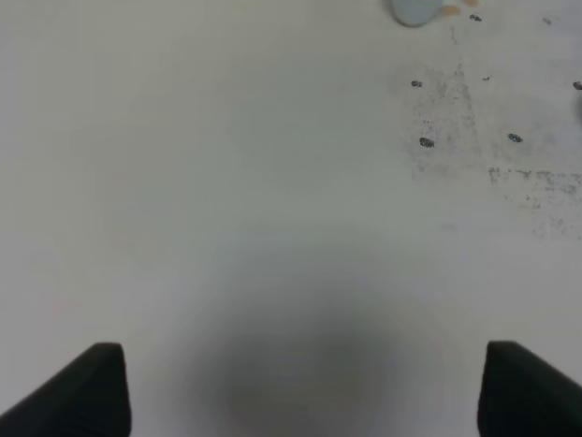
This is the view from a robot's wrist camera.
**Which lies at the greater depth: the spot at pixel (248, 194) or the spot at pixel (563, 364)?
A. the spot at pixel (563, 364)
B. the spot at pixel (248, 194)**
B. the spot at pixel (248, 194)

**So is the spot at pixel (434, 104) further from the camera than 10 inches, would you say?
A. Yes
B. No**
A. Yes

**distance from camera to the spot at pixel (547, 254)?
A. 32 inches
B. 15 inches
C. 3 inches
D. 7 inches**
B. 15 inches

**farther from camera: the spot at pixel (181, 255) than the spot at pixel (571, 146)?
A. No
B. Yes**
A. No

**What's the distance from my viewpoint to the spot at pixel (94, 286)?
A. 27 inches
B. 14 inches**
B. 14 inches

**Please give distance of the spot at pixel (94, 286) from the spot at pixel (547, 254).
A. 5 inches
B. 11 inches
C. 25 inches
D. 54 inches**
B. 11 inches

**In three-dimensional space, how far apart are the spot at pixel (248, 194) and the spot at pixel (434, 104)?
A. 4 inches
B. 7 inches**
B. 7 inches

